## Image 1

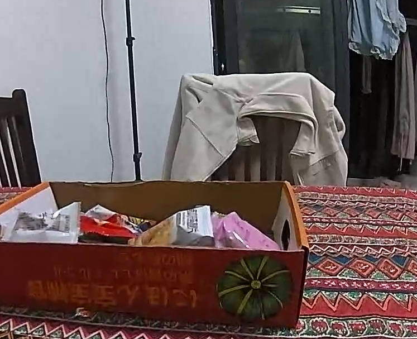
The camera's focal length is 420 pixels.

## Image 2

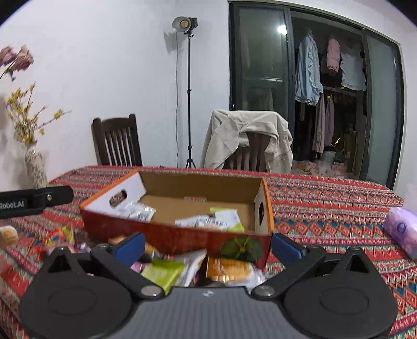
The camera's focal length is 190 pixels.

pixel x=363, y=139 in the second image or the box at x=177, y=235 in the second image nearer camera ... the box at x=177, y=235 in the second image
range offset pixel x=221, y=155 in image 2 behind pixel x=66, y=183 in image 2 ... 60.0 cm
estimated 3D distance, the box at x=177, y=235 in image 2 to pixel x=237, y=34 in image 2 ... 214.6 cm
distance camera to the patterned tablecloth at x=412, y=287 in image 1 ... 37.8 cm
